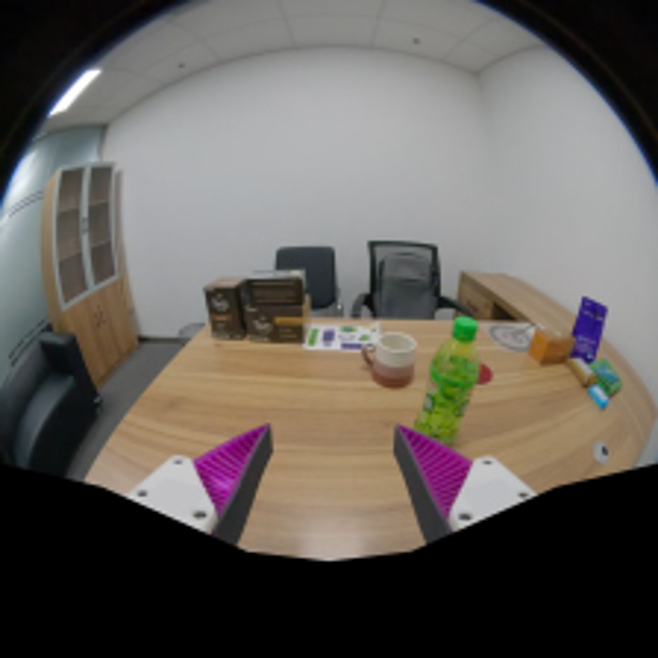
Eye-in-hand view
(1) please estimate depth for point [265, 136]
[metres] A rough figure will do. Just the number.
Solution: 1.4
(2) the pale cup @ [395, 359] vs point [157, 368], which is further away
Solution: point [157, 368]
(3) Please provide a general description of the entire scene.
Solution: The photo shows an office-like room with pale walls, a wooden desk, dark chairs and a tall wooden cabinet with glazed doors. On the desk are dark boxes, a two-toned mug, a green bottle, a printed sheet and several small colourful packages. Two gripper fingers with magenta inner surfaces extend into the foreground.
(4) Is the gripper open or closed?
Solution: The gripper is open.
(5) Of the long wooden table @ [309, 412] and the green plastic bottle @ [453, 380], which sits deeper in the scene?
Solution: long wooden table
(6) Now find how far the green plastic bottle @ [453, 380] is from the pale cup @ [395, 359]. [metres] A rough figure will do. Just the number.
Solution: 0.2
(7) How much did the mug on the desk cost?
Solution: The photo cannot show its price.
